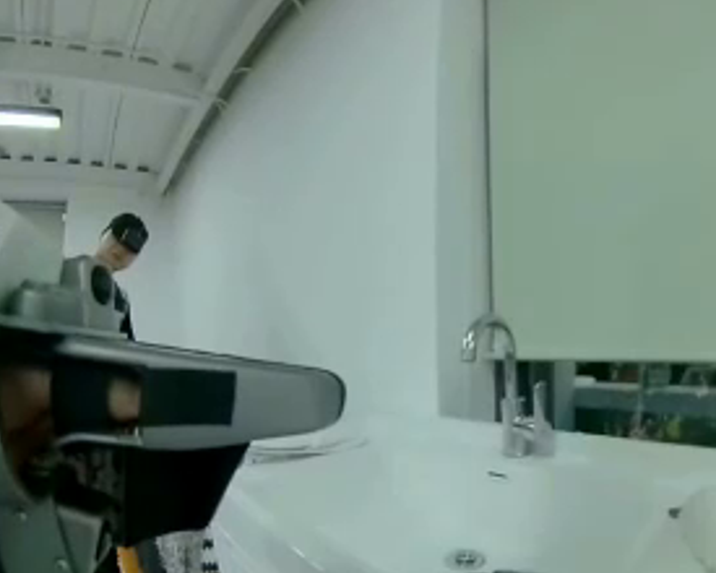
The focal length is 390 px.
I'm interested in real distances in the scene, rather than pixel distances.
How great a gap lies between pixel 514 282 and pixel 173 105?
10.234 feet

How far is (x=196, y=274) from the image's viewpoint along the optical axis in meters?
2.840

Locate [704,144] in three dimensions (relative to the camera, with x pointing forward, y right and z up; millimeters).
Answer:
(580, 653, 330)

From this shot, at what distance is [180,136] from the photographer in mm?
3239

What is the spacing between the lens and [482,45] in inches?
44.10

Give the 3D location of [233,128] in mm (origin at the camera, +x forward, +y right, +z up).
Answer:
(2471, -777, 948)

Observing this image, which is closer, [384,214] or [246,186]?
[384,214]

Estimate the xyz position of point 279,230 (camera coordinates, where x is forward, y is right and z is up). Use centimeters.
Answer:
(169.4, -32.0, 22.9)

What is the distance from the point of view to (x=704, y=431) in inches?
34.30

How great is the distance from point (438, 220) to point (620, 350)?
52.8 centimetres

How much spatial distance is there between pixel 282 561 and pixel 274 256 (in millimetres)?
1425

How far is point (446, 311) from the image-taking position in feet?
3.064

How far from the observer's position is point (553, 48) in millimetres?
908

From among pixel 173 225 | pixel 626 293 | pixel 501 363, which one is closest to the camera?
pixel 626 293

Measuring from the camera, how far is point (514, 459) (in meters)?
0.613

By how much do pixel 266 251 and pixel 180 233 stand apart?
1955 millimetres

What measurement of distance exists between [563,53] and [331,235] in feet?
2.837

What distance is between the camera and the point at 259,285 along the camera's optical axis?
1.843 meters

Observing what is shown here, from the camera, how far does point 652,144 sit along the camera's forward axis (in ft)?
2.212

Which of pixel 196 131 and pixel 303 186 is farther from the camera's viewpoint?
pixel 196 131

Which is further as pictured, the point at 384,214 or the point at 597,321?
the point at 384,214

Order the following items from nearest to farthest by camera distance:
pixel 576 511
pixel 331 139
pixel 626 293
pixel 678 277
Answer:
pixel 576 511
pixel 678 277
pixel 626 293
pixel 331 139

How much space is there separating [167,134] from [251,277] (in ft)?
7.508
